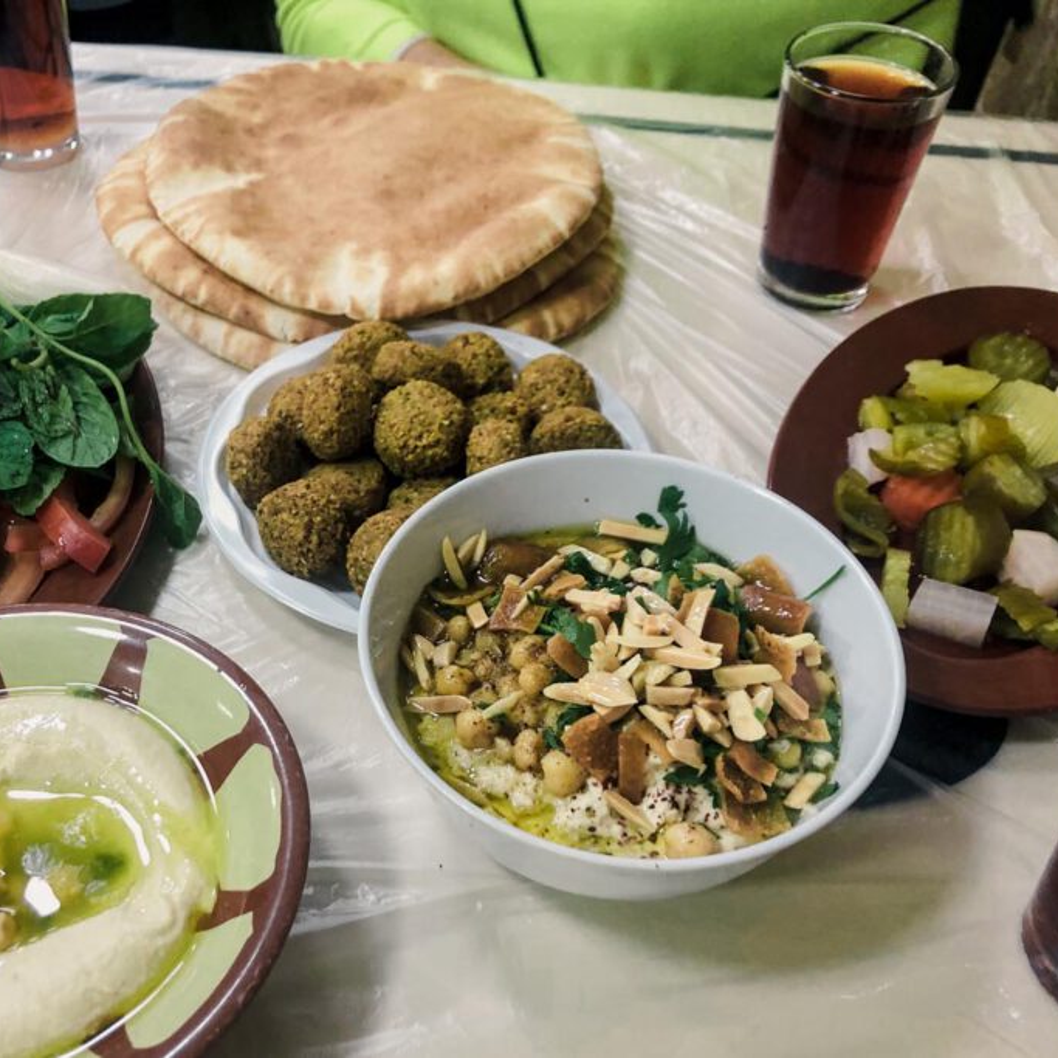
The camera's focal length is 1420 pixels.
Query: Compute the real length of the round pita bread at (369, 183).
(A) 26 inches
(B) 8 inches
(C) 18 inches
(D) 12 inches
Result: B
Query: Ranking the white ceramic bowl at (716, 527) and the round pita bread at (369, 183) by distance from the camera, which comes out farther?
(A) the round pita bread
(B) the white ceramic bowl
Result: A
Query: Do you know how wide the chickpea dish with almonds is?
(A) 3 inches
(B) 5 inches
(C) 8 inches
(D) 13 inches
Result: B
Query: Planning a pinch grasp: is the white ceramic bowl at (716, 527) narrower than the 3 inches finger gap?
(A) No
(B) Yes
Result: A
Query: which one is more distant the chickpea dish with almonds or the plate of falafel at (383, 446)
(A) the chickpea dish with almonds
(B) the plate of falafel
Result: B
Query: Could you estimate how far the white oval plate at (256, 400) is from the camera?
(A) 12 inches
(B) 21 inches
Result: B
